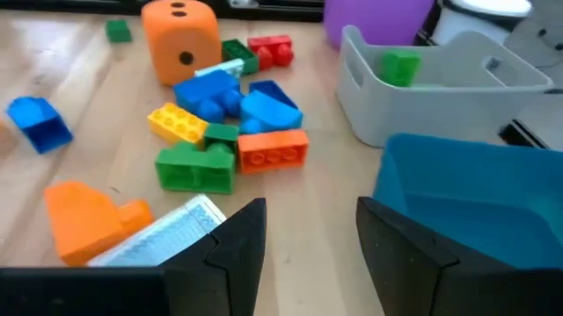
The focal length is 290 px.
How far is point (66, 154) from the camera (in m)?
0.27
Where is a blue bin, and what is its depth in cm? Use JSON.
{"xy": [478, 190], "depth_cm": 26.4}
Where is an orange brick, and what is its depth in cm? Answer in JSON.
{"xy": [273, 150], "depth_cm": 26.6}
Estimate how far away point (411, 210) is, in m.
0.26
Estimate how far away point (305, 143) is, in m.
0.27
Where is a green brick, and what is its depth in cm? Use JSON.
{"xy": [118, 33], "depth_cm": 41.7}
